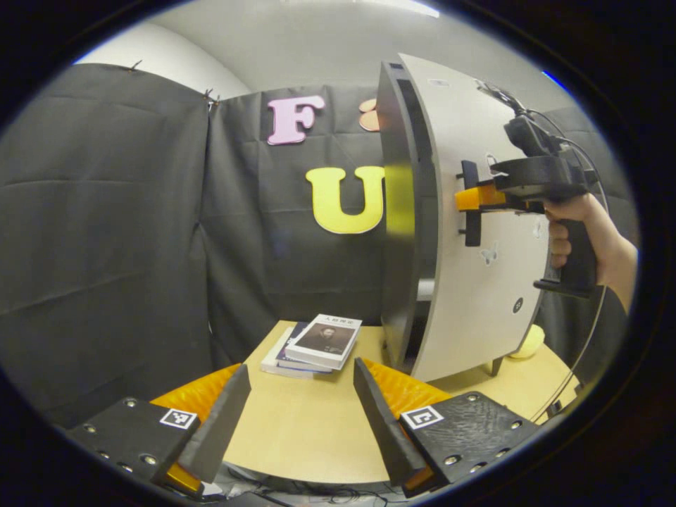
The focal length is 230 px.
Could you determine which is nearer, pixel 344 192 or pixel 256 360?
pixel 256 360

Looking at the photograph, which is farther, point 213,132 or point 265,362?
point 213,132

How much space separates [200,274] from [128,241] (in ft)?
1.232

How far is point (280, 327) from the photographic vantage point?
0.963 meters

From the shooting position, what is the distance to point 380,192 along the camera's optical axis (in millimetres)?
909

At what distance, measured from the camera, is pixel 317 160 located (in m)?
0.936

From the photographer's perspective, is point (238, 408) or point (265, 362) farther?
point (265, 362)

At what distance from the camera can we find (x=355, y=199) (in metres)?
0.932

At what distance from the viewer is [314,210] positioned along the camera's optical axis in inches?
37.01

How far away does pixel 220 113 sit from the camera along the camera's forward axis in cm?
87.4

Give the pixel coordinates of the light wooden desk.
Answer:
(302, 429)

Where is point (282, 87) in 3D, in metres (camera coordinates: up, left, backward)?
(1.063, 0.252, -0.905)

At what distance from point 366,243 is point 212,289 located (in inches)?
29.70

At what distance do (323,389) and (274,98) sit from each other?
1.490 metres

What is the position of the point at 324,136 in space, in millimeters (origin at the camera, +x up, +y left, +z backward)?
(622, 42, -929)

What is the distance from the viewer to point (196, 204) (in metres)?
0.851

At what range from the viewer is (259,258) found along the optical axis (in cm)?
96.6

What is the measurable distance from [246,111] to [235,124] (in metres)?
0.106
